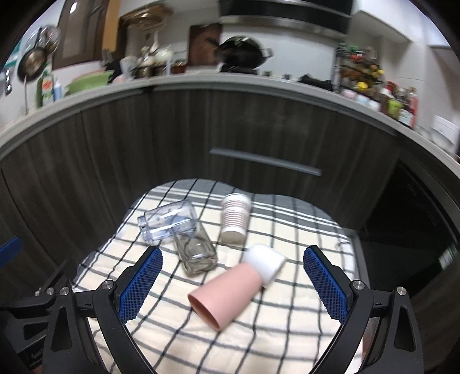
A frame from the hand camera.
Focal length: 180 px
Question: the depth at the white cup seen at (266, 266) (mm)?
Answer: 271 millimeters

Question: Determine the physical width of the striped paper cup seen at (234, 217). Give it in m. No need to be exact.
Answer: 0.06 meters

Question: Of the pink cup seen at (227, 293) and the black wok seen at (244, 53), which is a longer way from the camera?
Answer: the black wok

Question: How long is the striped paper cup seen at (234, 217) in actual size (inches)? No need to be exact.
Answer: 5 inches

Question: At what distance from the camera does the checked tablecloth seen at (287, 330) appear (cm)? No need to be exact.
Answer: 23 centimeters

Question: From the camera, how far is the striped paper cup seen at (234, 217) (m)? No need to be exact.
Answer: 0.37 meters

